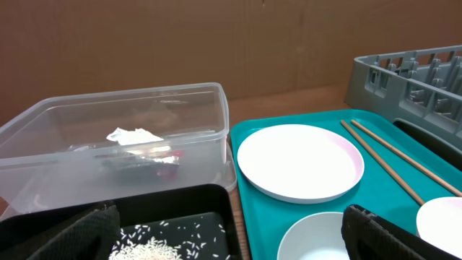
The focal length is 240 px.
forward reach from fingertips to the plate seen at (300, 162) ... 241 mm
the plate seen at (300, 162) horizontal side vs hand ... right
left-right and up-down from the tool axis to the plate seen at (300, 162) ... 109 mm right / 137 mm down
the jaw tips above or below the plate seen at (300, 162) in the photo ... below
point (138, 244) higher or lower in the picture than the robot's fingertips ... lower
